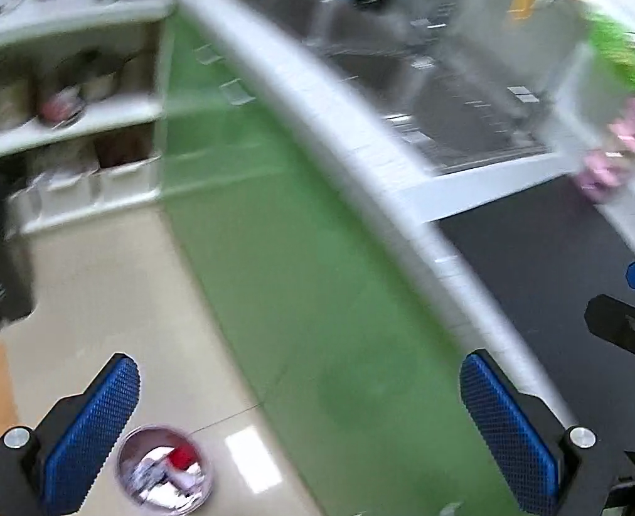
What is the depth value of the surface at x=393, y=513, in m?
Approx. 0.549 meters.
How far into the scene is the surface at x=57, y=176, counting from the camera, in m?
Approx. 0.988 meters.
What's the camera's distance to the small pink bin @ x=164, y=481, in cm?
Approx. 78.7 centimeters.
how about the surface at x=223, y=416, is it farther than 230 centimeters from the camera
No.
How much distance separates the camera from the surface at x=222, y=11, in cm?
Approx. 60.5 centimeters.
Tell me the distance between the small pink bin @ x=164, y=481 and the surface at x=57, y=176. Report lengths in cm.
Approx. 94.1 centimeters.
